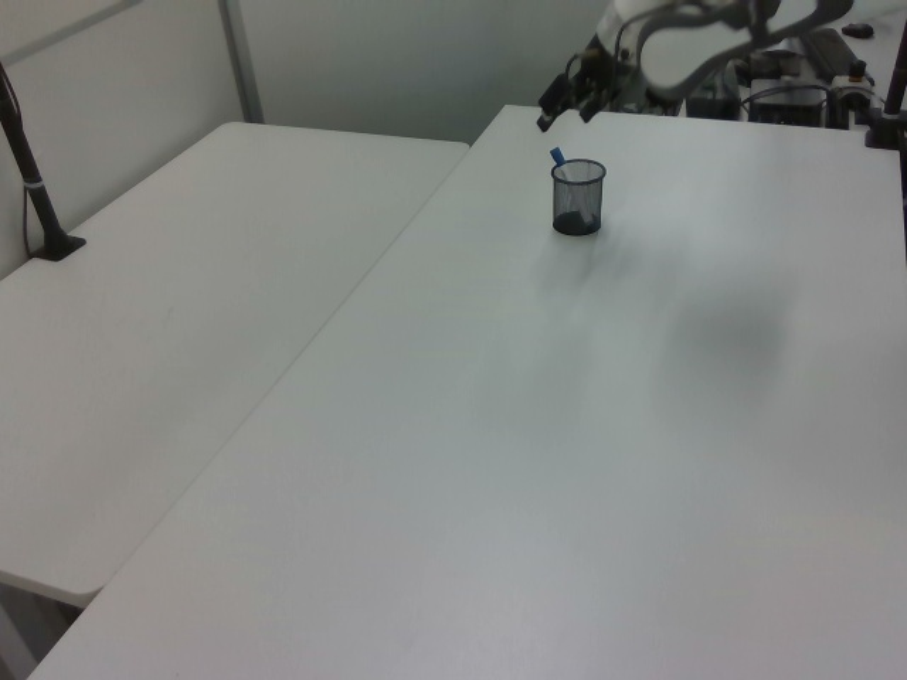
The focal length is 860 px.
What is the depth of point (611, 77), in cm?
120.9
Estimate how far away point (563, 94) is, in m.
1.23
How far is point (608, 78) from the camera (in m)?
1.21
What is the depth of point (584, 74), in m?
1.23
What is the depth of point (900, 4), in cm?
92.2
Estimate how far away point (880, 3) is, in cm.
91.9
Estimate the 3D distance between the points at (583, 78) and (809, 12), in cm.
36.0
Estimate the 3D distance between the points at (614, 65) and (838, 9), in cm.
33.2
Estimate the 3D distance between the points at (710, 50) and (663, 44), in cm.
5.5
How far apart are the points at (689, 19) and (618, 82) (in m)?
0.22
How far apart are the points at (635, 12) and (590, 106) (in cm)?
23.1
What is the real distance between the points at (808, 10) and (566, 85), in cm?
36.5
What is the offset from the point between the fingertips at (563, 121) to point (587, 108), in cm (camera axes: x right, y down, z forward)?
3.9, -2.3, 1.2
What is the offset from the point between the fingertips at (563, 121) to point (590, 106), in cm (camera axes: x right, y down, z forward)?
4.3, -2.4, 0.6
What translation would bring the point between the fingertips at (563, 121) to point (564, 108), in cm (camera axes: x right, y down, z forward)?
-0.7, -0.1, -7.0
